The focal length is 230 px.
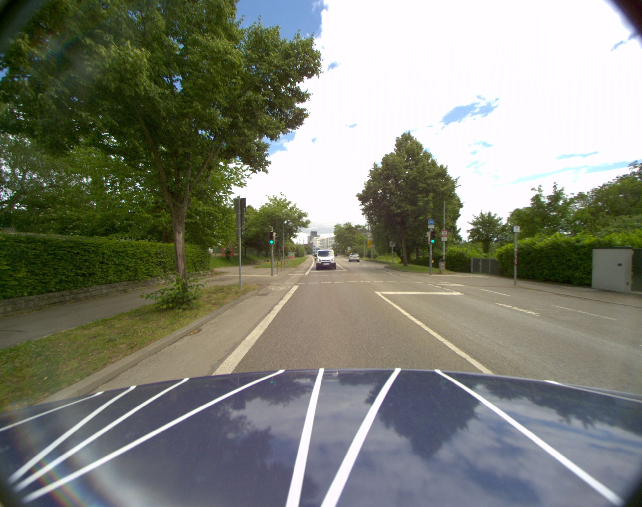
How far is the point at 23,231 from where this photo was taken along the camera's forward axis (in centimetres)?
1320

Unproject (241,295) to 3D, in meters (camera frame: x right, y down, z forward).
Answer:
(-3.16, 1.55, 8.86)

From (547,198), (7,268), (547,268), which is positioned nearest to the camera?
(7,268)

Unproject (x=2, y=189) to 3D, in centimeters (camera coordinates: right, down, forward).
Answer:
(-1831, -379, 1291)

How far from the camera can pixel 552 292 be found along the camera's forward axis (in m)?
9.68

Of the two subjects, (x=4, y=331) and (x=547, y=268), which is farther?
(x=547, y=268)

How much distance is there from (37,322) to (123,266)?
3.34 metres

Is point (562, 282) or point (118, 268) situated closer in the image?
point (118, 268)

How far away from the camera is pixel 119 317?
20.0 ft

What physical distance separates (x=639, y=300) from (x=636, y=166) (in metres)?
65.0

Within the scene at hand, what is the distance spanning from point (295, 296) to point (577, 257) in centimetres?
1298

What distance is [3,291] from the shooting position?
539 centimetres

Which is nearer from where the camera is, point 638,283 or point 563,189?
point 638,283

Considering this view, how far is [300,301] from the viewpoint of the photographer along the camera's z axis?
8092mm

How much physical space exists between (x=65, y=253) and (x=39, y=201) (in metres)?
14.9

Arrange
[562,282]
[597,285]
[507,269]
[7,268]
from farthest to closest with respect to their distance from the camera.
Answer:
[507,269] → [562,282] → [597,285] → [7,268]

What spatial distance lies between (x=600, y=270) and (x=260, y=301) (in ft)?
46.4

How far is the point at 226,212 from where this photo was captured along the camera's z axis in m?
15.3

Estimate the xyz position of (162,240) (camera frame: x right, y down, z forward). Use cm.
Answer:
(-1046, -102, 1475)

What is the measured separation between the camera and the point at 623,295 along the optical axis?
29.0ft

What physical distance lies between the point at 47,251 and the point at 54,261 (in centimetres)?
31

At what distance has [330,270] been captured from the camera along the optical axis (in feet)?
67.5

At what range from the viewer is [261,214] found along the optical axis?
3187 centimetres
